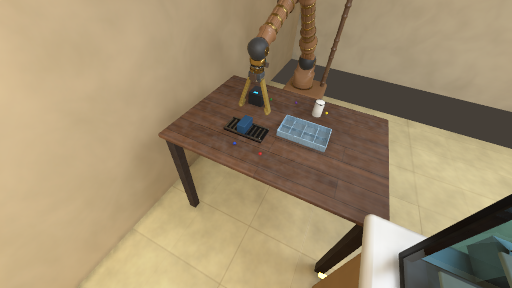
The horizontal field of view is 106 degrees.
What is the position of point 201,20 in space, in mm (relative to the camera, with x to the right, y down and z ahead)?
(-399, -905, 1429)

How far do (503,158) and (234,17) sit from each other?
347.4 centimetres

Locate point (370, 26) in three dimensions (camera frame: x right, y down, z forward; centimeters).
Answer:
(188.0, -192.9, 320.1)

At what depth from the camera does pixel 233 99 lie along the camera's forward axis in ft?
4.486

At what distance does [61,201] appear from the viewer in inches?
39.15

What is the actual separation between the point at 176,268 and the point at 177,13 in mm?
1698

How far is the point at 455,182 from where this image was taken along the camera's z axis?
6.692ft

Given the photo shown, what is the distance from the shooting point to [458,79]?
10.286 feet

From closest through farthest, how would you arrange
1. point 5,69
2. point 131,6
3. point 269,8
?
1. point 5,69
2. point 131,6
3. point 269,8

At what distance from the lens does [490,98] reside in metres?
3.110

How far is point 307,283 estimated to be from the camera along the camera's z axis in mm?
1347

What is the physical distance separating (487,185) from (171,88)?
319.9 cm

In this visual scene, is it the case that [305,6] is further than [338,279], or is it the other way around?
[305,6]

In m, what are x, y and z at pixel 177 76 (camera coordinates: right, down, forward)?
(-0.567, -0.487, 1.408)

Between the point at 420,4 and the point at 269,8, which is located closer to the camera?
the point at 269,8

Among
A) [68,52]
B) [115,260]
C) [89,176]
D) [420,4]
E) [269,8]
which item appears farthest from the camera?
[420,4]

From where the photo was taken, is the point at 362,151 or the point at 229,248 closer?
the point at 362,151

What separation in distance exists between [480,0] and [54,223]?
4.831 m

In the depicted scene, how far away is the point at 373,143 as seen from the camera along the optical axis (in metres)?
1.130

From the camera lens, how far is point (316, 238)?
156.1 cm

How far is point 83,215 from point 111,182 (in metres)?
0.217

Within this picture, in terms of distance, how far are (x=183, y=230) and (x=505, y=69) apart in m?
4.742

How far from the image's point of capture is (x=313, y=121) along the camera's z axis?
48.96 inches
